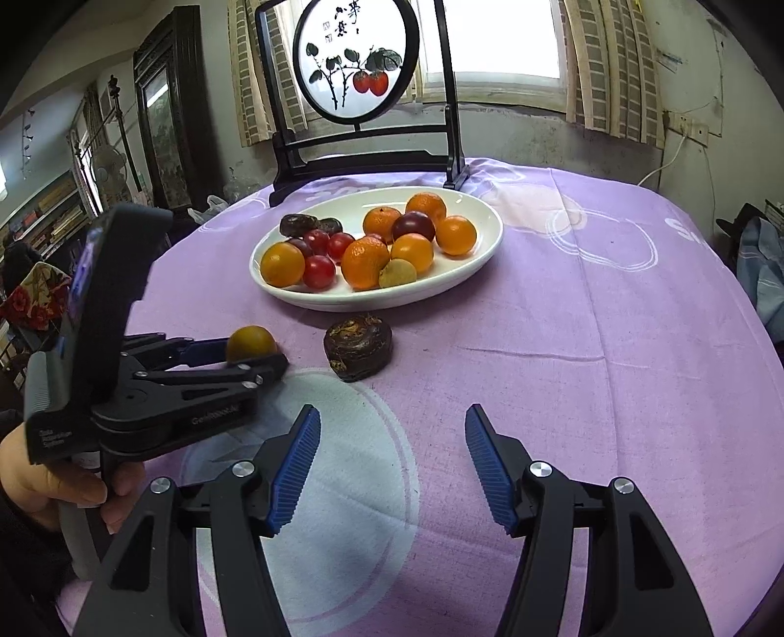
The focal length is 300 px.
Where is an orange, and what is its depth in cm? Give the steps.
Position in the image: (412, 248)
Edge pixels: (396, 240), (432, 262)
Size in the image = sqrt((432 - 396)^2 + (262 - 240)^2) = 42 px
Actual size ≈ 3.5 cm
Depth = focal length * actual size / size in the image = 300 * 3.5 / 42 = 25.0 cm
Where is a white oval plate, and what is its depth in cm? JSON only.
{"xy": [355, 208], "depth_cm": 37.7}
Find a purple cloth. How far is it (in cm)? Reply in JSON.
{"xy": [605, 341], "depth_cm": 18.5}
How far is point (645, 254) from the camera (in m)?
0.25
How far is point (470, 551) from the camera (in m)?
0.11
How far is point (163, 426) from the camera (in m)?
0.10
